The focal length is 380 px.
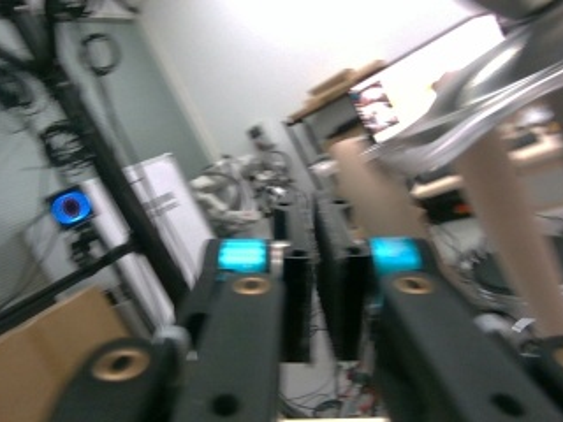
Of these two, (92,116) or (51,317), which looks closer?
(92,116)

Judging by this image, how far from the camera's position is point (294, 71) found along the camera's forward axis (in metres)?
3.237

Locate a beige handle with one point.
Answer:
(366, 187)

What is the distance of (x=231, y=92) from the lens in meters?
3.553

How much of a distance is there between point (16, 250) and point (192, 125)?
195.4cm

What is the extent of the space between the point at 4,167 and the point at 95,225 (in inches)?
72.80

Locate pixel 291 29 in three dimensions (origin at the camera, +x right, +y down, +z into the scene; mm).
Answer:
(80, -1497, 3135)

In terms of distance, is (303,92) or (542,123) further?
(303,92)

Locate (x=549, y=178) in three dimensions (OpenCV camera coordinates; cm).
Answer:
(115.2, -14.0, 166.7)

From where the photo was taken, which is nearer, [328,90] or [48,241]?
[48,241]

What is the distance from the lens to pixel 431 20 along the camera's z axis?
2665 millimetres

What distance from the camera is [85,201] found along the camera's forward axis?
123.3 centimetres

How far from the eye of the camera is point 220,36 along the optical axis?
3421 mm

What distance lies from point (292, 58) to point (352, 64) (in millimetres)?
519

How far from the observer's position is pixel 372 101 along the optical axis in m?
1.721

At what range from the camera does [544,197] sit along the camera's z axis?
171.1 cm

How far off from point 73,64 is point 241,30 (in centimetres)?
214.8

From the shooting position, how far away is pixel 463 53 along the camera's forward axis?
4.962 feet
